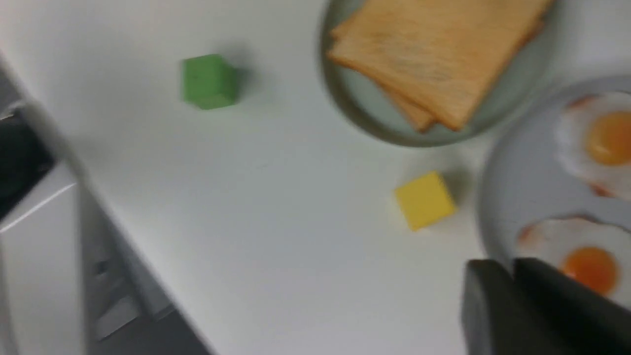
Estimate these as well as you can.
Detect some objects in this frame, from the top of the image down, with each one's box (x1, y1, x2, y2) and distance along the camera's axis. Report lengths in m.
green plate: [319, 0, 560, 147], 0.377 m
toast slice: [329, 0, 554, 130], 0.326 m
toast slice: [329, 10, 359, 40], 0.368 m
green cube: [182, 54, 238, 110], 0.376 m
gray plate: [478, 76, 631, 269], 0.339 m
toast slice: [380, 86, 437, 133], 0.347 m
fried egg: [557, 92, 631, 201], 0.324 m
yellow cube: [395, 172, 456, 231], 0.322 m
fried egg: [517, 217, 631, 309], 0.318 m

